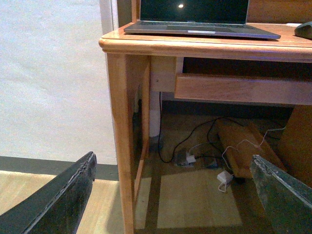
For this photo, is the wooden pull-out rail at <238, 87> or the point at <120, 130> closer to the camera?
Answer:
the wooden pull-out rail at <238, 87>
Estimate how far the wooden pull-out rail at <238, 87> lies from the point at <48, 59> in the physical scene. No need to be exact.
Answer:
~612mm
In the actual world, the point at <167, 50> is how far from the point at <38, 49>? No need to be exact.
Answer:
~525mm
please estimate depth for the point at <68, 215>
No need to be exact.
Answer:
~76mm
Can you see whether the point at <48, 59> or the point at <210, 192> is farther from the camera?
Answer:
the point at <210, 192>
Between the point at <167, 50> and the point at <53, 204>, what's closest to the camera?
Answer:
the point at <53, 204>
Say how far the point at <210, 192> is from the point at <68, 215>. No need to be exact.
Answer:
~931mm
